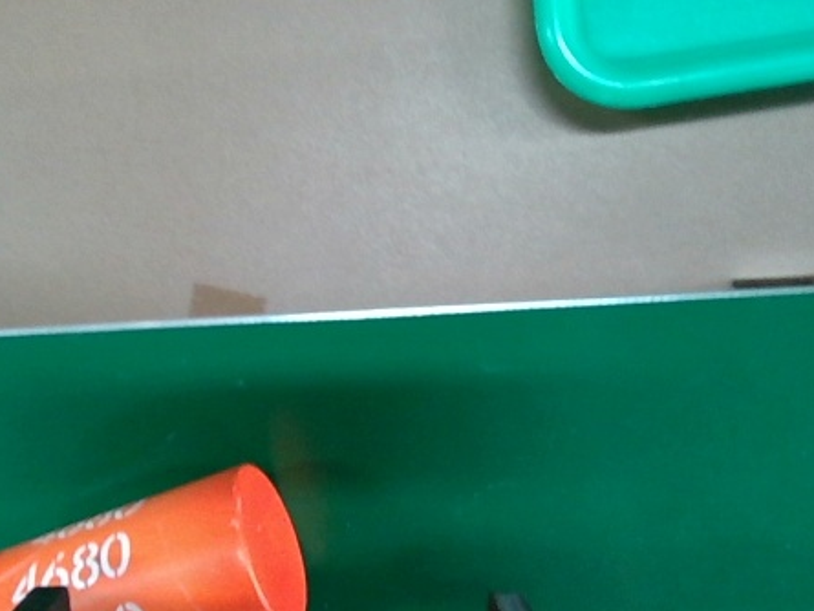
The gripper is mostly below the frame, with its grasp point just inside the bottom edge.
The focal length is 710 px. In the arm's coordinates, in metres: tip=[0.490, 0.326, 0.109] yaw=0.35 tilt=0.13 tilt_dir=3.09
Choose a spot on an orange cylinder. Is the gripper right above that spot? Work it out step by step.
Orange cylinder: pixel (138, 588)
Going straight down, the gripper lands at: (295, 585)
Error right in the image ~ -0.036 m
Error up in the image ~ 0.004 m
Image right, in the arm's axes = (cos(yaw), sin(yaw)) = (cos(0.35), sin(0.35)) = (0.939, 0.343)
Image up, in the arm's axes = (-sin(yaw), cos(yaw)) = (-0.343, 0.939)
Move = error right * image right + error up * image up = -0.036 * (0.939, 0.343) + 0.004 * (-0.343, 0.939) = (-0.035, -0.009) m
Target = tip + move = (0.490, 0.326) + (-0.035, -0.009) = (0.455, 0.317) m
Distance to move = sqrt((-0.035)**2 + (-0.009)**2) = 0.036 m
Lined up (within 0.02 m)? 0.036 >= 0.02, so no
